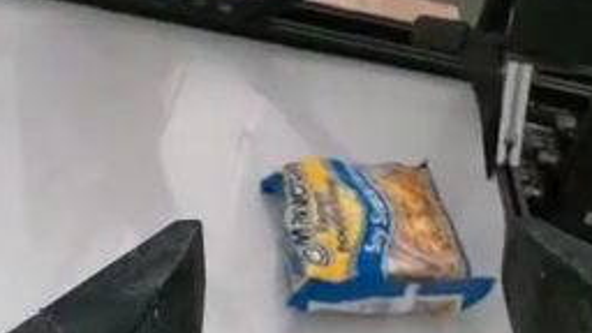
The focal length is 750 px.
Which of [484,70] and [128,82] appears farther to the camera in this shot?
[484,70]

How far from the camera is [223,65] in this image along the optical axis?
0.63m

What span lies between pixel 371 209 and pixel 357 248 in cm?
3.7

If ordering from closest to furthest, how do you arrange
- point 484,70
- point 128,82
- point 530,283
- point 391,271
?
point 530,283
point 391,271
point 128,82
point 484,70

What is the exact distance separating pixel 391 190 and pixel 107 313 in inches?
16.20

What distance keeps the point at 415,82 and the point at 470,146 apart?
0.10 m

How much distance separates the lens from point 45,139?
0.51 m

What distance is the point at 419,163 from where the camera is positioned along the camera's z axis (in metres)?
0.57

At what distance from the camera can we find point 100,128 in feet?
1.75

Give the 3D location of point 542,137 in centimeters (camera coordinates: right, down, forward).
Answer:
(23.6, -2.8, 72.0)

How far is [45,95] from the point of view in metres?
0.55

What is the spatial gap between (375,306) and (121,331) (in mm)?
364

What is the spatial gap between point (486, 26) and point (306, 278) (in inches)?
13.62

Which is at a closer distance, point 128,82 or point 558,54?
point 558,54

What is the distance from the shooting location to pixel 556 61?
0.47m

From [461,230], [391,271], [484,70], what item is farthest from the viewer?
[484,70]

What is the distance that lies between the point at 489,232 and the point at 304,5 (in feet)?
1.00

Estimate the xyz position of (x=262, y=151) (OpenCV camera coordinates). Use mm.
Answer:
(-25, -12, 547)

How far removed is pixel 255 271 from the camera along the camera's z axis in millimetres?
451

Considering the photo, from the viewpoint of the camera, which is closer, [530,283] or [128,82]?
[530,283]

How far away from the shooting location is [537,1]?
45.1cm

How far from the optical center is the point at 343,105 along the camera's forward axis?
0.62 meters

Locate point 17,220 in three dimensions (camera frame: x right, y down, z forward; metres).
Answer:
(-0.166, 0.032, 0.445)
